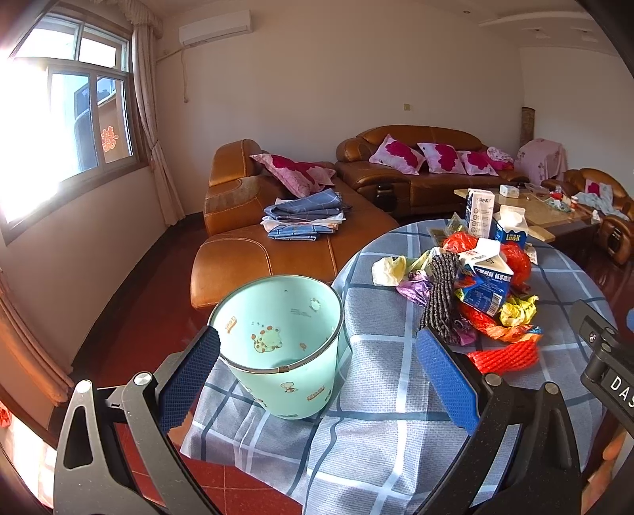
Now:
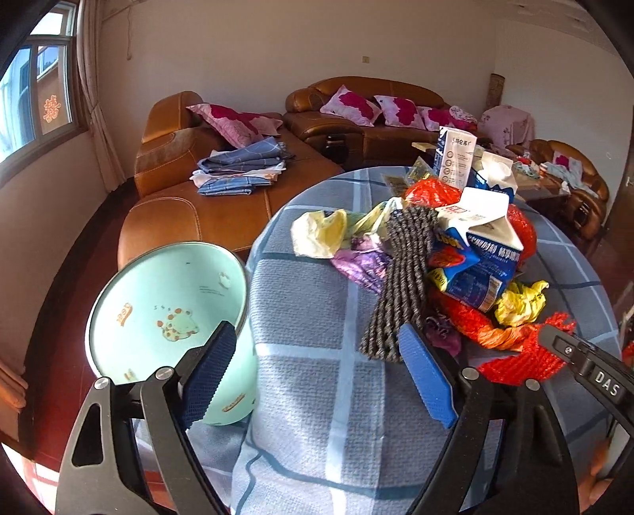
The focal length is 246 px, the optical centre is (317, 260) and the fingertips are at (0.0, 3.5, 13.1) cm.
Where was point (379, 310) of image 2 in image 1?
[426, 316]
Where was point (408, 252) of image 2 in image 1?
[441, 280]
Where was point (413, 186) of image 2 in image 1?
[448, 238]
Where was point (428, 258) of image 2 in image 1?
[453, 283]
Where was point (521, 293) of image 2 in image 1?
[518, 304]
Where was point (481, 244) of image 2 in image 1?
[483, 272]
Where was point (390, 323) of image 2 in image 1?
[432, 323]
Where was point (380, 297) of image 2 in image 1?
[426, 308]
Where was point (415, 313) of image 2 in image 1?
[447, 318]
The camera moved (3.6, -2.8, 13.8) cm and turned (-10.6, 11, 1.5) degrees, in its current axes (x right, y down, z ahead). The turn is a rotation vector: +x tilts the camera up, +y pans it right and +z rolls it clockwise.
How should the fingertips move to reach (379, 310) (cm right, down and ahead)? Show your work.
Same point in image 1: (426, 316)
Lens distortion: too large to triangulate
Depth ≈ 16.3 cm
Right of the camera ≈ 4.3 cm
Down from the camera ≈ 3.5 cm
From the fingertips = (right, down, depth) - fingertips = (4.3, 3.5, 16.3) - (0.0, 3.5, 13.1) = (4.3, 0.0, 3.2) cm
If I closed now, would that point be between the fingertips? no
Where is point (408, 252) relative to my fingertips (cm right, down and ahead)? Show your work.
Same point in image 1: (441, 280)
Lens distortion: too large to triangulate
Depth ≈ 17.0 cm
Right of the camera ≈ 6.6 cm
Down from the camera ≈ -0.5 cm
From the fingertips = (right, down, depth) - fingertips = (6.6, -0.5, 17.0) - (0.0, 3.5, 13.1) = (6.6, -4.0, 3.9) cm
If I closed now, would that point be between the fingertips? no
